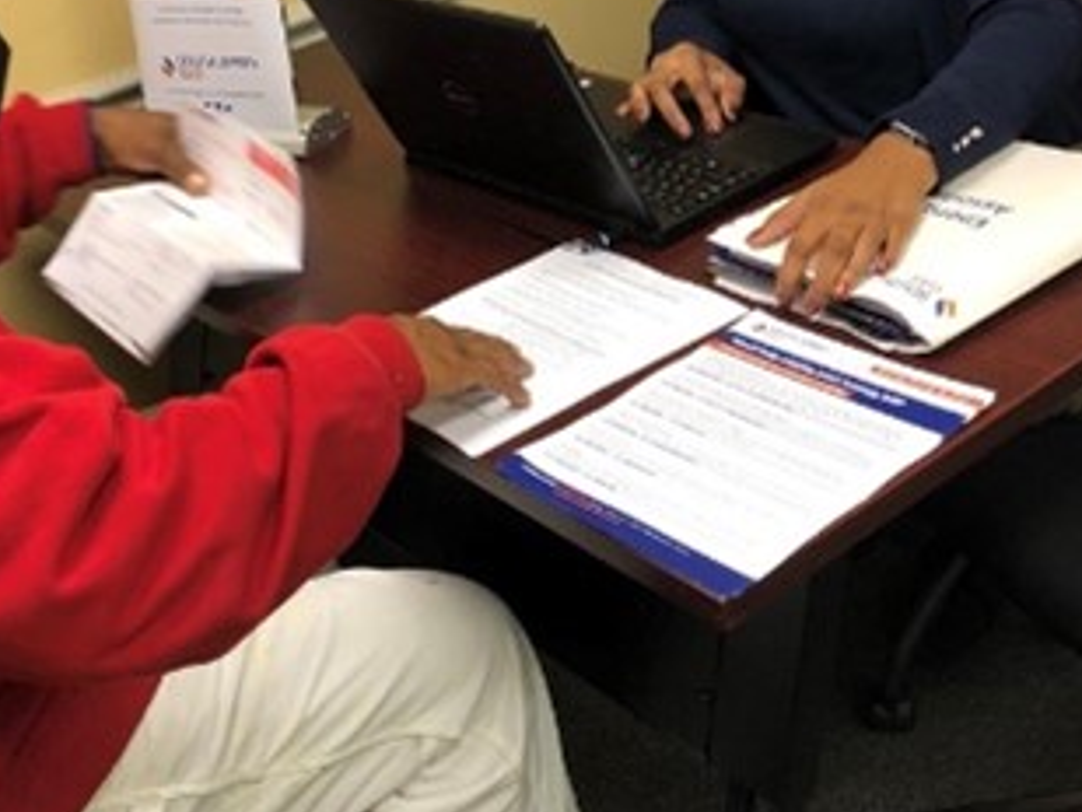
true distance the black laptop at [544, 117] to the document on table at [747, 449]:
1.1 feet
true distance point [488, 701] to point [621, 495]:
0.9 feet
true distance point [1059, 589] to point [821, 418]:
1.0 feet
farther from viewpoint point [621, 495] vs the black laptop:
The black laptop
point [821, 418] distance from lens:
4.4 feet
the document on table at [747, 449] depth from viewpoint:
4.3 feet
point [1059, 589] distance from viewpoint:
5.0 feet
camera range to point [488, 701]:
4.8 feet
